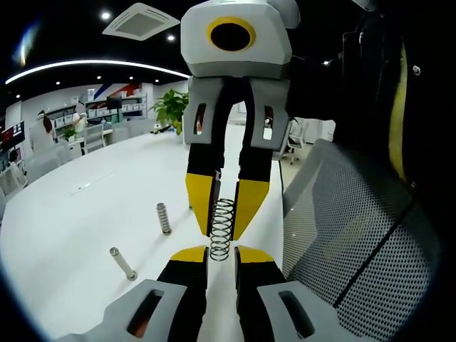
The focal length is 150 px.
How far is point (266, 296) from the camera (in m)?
0.047
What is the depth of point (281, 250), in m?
0.202
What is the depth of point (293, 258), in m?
0.193
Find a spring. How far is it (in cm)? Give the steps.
Pixel: (224, 235)
Edge pixels: (211, 228), (231, 231)
Size in pixels = sqrt((231 - 211)^2 + (231 - 228)^2) = 20 px
True size ≈ 1.4 cm
Depth = focal length * true size / size in pixels = 150 * 1.4 / 20 = 10.5 cm
